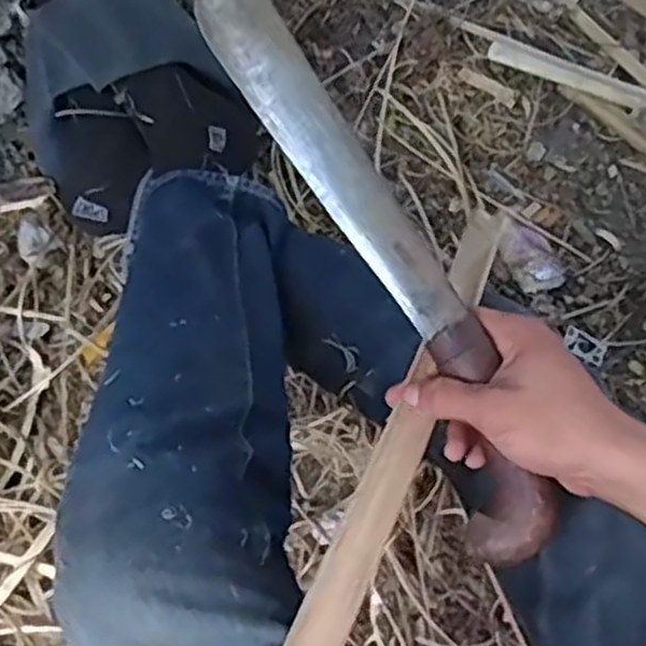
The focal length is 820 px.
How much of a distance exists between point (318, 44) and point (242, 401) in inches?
22.34

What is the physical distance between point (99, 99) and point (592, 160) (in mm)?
578

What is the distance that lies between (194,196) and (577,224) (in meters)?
0.483

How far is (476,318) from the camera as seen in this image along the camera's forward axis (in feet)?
1.605

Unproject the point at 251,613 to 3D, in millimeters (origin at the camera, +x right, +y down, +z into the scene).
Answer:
(-36, 148, 427)

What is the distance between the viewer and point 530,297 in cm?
91.8

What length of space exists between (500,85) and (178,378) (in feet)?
2.130

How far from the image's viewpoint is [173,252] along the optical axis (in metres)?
0.656

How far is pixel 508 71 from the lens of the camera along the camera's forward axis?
1023mm

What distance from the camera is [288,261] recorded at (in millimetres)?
718

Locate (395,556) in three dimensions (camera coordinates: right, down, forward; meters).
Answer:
(0.070, 0.224, 0.793)

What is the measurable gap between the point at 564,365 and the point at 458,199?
526 millimetres

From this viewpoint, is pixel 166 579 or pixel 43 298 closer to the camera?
pixel 166 579

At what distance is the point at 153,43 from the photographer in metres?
0.759

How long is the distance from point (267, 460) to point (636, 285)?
22.26 inches

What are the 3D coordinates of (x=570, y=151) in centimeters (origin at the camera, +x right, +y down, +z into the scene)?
(30.3, -21.1, 98.1)

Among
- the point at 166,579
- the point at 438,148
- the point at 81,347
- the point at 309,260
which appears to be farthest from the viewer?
the point at 438,148

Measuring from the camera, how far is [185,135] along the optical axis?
0.773 m

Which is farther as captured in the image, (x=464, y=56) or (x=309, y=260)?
(x=464, y=56)

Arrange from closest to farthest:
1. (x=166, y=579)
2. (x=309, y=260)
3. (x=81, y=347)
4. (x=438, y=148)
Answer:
(x=166, y=579) < (x=309, y=260) < (x=81, y=347) < (x=438, y=148)

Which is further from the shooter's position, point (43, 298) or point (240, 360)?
point (43, 298)

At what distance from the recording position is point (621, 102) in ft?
3.220

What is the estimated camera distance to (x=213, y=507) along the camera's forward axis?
465mm
